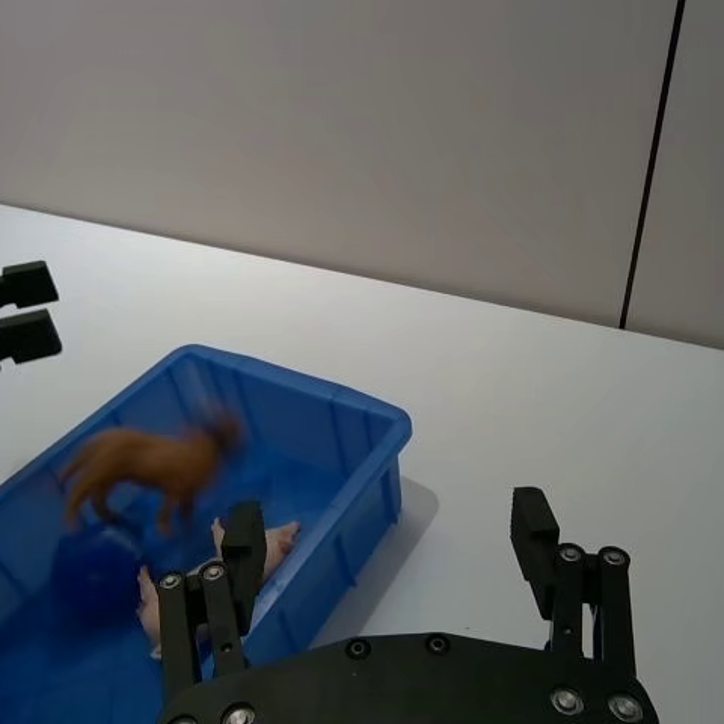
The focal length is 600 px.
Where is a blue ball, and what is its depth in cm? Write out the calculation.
Location: (98, 558)
Endpoints: (89, 622), (104, 525)
Size in the image = sqrt((104 - 89)**2 + (622 - 525)**2) = 98 px
Physical size ~ 5.6 cm
Depth = focal length * physical size / size in the image = 600 * 5.6 / 98 = 34.3 cm
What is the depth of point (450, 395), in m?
0.45
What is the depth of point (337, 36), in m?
0.47
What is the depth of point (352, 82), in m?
0.49
